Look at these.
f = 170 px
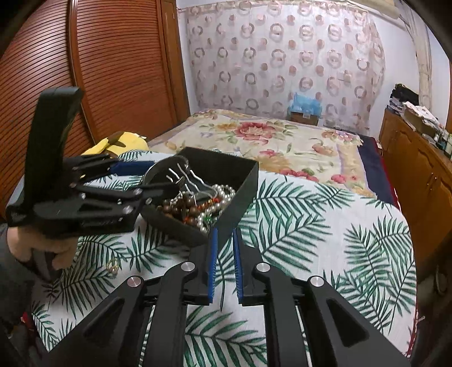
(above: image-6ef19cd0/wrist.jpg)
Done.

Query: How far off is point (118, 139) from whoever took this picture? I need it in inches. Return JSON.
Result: {"result_in": 25.6}
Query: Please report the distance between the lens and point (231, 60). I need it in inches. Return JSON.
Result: {"result_in": 63.0}
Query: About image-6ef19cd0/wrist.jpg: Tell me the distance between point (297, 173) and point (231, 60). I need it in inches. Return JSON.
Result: {"result_in": 66.8}
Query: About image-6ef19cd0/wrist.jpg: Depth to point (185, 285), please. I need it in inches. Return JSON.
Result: {"result_in": 2.7}
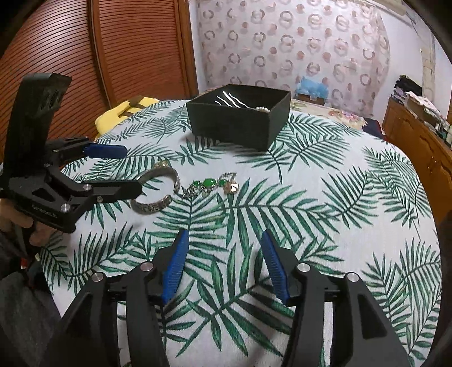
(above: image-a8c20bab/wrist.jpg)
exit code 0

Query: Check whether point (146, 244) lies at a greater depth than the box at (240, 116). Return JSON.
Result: {"result": false}
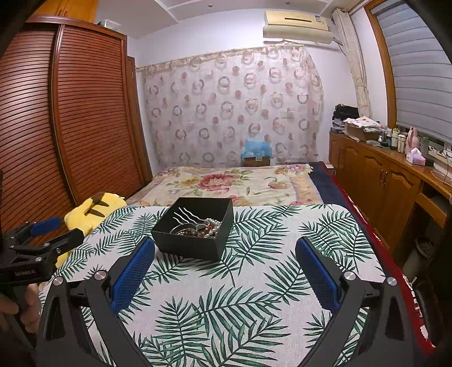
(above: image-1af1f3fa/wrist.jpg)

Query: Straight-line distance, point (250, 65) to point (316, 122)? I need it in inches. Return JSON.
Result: {"result_in": 42.1}
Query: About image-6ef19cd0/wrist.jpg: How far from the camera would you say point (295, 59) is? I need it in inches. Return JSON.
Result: {"result_in": 52.8}
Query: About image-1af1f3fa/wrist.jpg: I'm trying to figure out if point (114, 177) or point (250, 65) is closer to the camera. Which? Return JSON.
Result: {"result": "point (114, 177)"}
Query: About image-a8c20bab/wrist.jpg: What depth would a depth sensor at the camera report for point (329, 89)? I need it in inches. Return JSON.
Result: {"result_in": 58.0}
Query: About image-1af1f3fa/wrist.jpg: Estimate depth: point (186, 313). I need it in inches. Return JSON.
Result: {"result_in": 7.8}
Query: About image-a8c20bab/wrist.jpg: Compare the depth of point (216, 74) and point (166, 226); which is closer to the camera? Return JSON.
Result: {"result": "point (166, 226)"}
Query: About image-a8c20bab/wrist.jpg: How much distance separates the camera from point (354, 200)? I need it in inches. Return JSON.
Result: {"result_in": 6.1}
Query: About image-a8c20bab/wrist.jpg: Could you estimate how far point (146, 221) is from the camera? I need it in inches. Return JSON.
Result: {"result_in": 6.3}
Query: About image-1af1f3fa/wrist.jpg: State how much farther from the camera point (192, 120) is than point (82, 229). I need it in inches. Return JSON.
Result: {"result_in": 61.5}
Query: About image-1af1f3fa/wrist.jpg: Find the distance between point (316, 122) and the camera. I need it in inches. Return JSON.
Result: {"result_in": 72.0}
